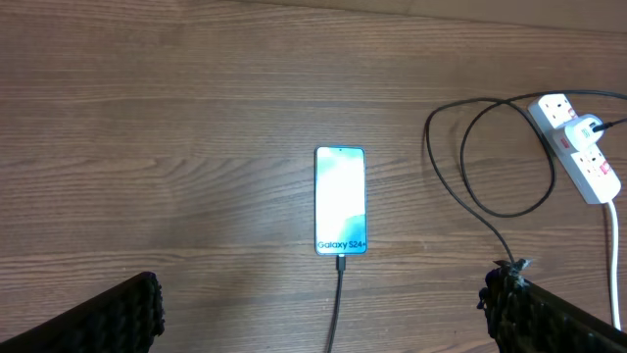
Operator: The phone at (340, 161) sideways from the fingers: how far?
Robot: right by 39 millimeters
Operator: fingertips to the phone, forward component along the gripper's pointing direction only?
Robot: 369 millimeters
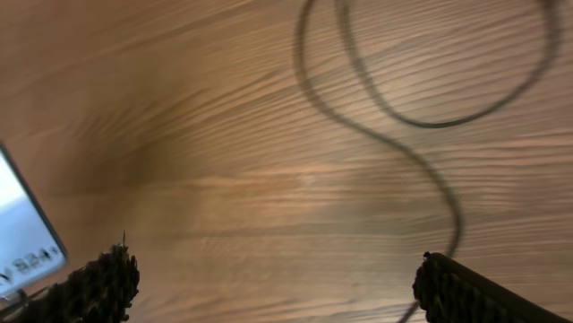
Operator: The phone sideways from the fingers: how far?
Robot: left by 181 millimeters
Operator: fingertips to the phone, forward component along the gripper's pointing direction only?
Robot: 87 millimeters
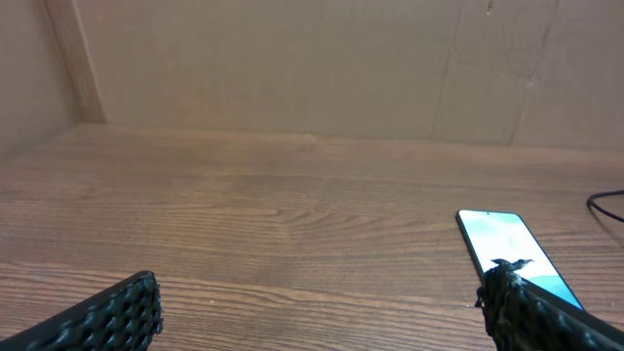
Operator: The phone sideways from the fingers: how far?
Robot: right by 211 millimeters
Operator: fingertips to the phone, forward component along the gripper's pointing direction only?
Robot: 217 millimeters
